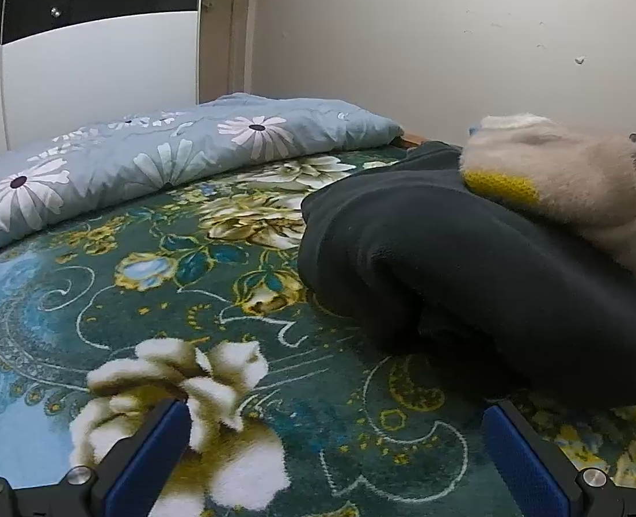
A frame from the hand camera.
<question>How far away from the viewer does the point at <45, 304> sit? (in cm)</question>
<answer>30.2 centimetres.</answer>
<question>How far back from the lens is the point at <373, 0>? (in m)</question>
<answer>2.030 metres.</answer>
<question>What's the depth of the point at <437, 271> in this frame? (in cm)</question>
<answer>18.5 centimetres.</answer>
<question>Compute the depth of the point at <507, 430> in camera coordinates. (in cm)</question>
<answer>8.5 centimetres.</answer>
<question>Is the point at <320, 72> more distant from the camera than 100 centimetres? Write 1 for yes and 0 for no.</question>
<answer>1</answer>
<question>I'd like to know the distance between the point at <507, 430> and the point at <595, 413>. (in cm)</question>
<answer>21.3 centimetres.</answer>
